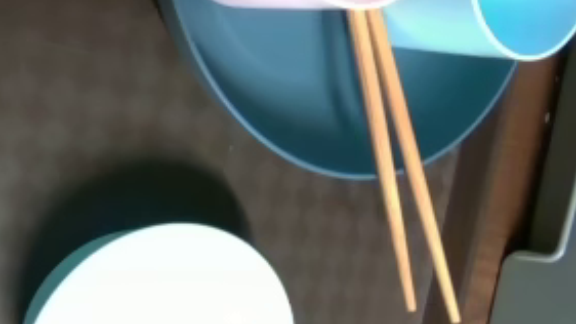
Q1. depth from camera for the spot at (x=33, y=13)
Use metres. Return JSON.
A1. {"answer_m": 0.254}

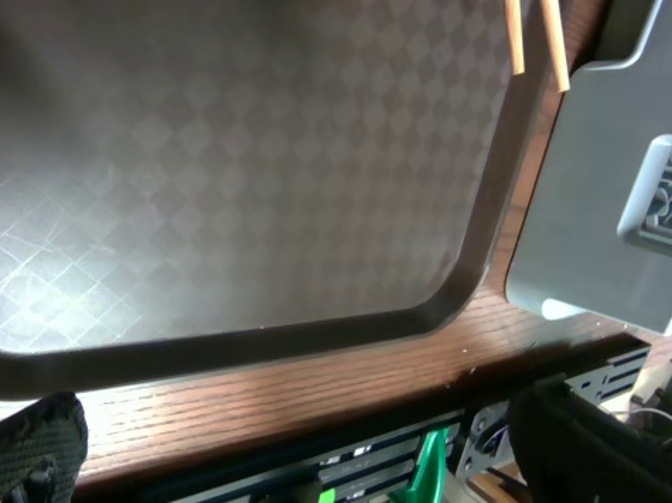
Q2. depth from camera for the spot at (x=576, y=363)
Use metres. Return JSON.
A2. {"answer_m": 0.444}

